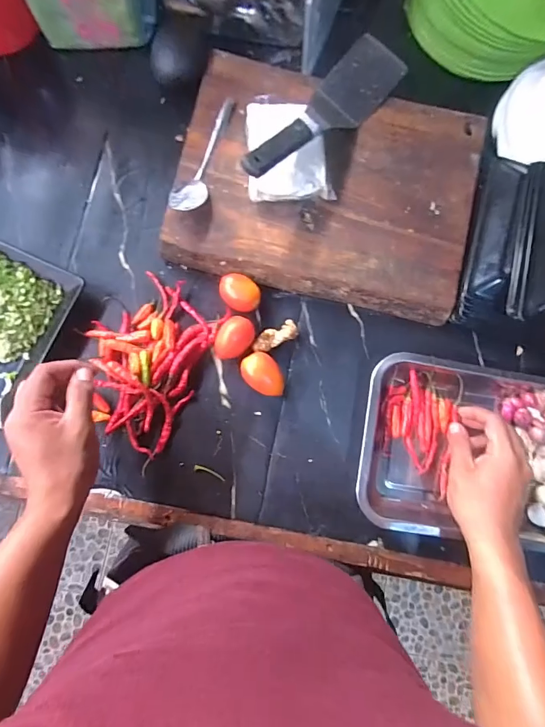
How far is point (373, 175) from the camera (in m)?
0.50
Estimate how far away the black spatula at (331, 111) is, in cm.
49.0
